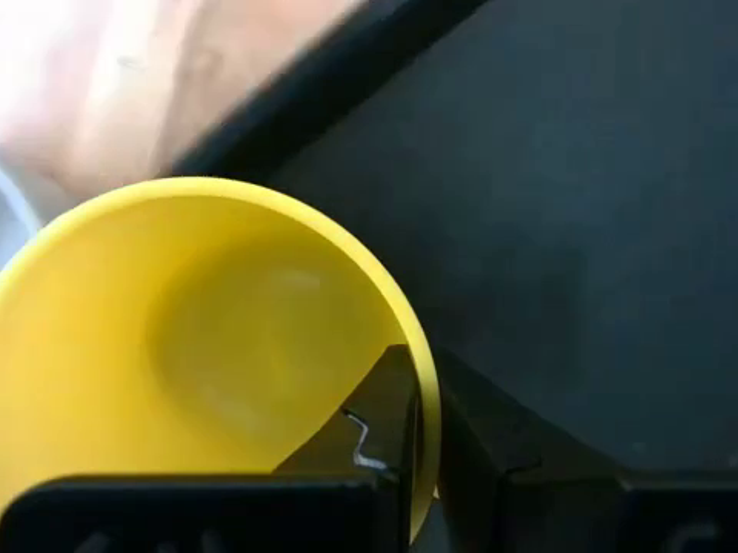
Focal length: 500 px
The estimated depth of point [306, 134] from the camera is 207 millimeters.
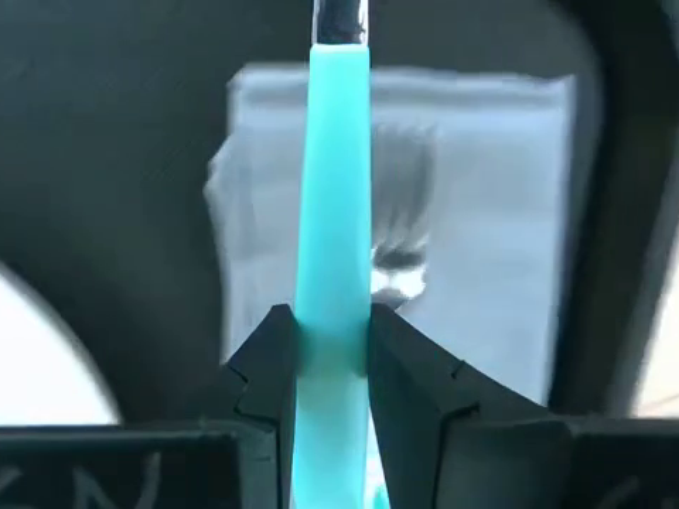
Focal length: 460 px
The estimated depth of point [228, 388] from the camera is 65 millimeters.
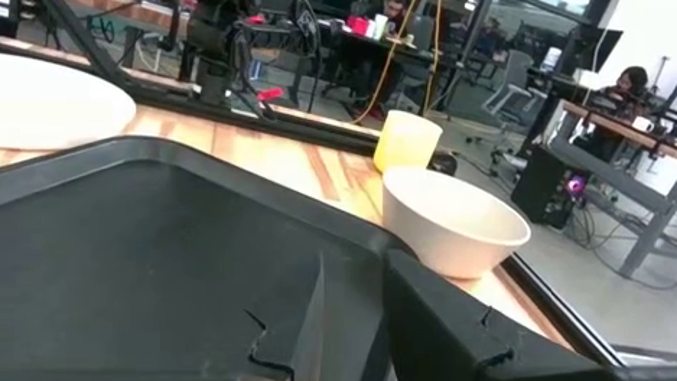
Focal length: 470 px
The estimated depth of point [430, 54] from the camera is 4277 millimeters.
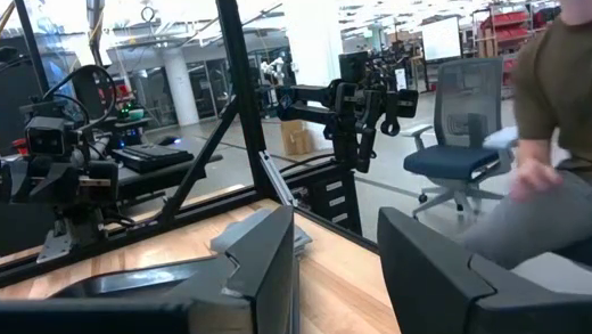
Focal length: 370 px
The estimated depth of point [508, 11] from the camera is 4516 millimeters.
